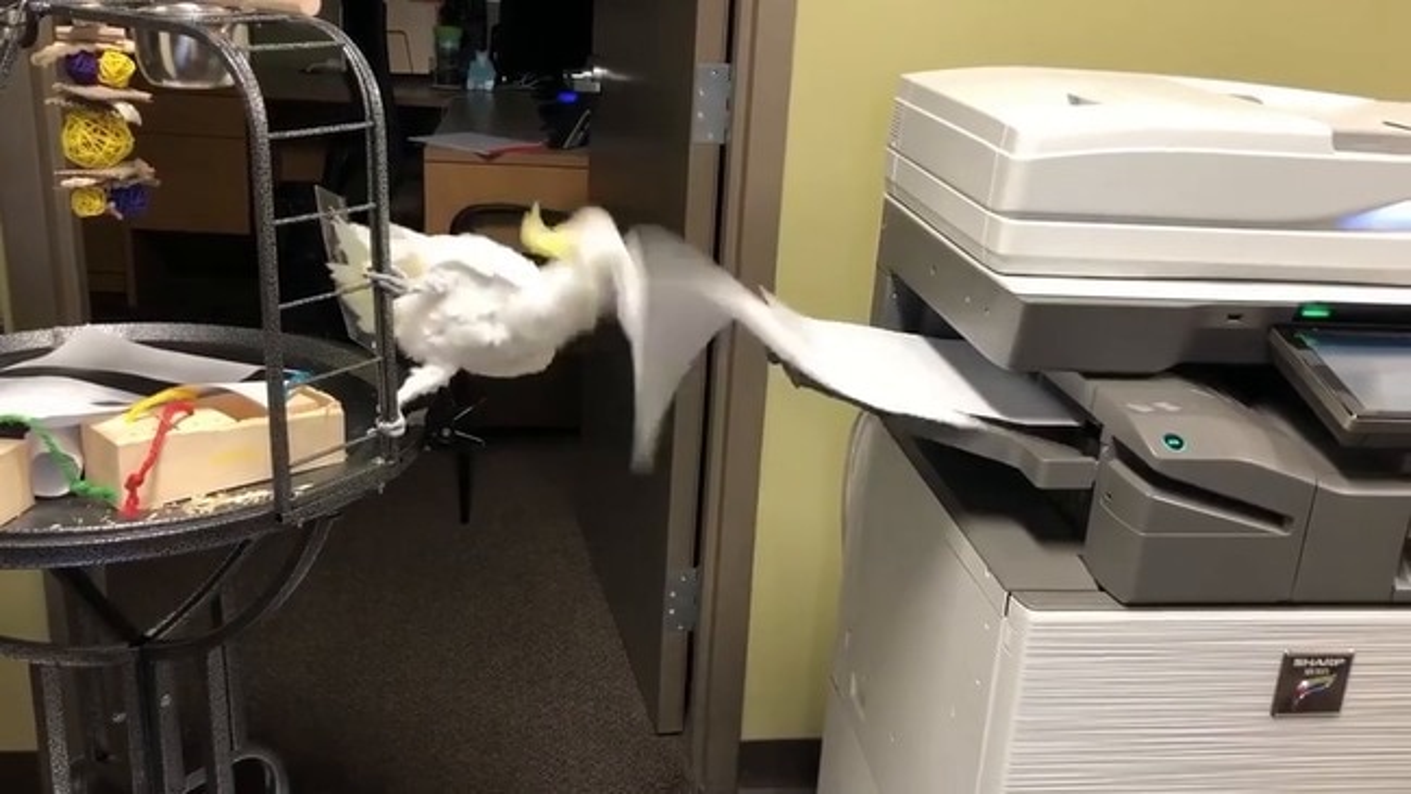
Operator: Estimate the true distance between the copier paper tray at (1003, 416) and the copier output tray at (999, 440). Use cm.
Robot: 3.2 cm.
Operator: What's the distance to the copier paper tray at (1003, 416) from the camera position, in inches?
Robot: 84.5 in.
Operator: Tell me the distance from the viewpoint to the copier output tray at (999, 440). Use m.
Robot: 2.127 m.
